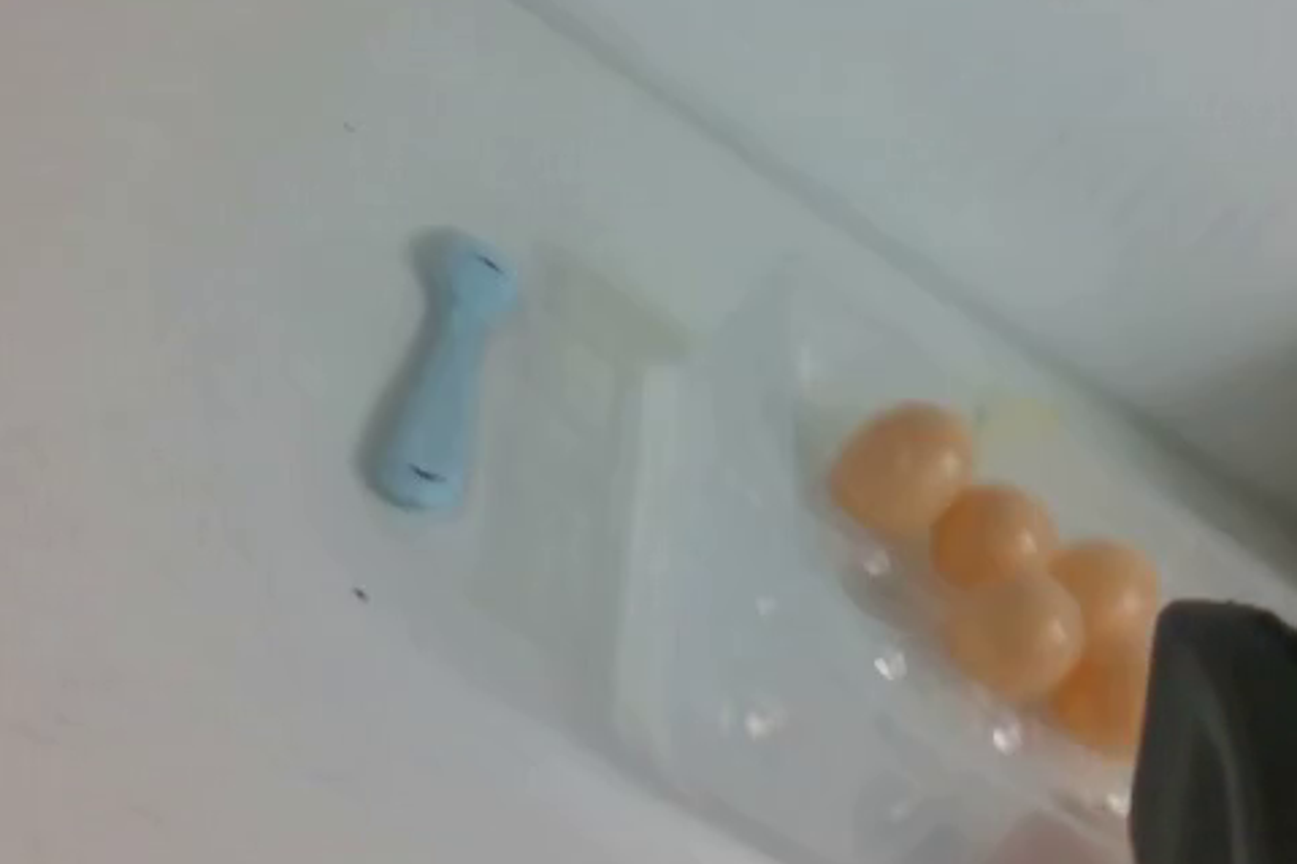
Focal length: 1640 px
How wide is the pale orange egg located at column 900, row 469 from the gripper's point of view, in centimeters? Somewhere near 3.9 cm.
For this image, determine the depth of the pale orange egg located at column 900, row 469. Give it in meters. Roughly 0.561 m.
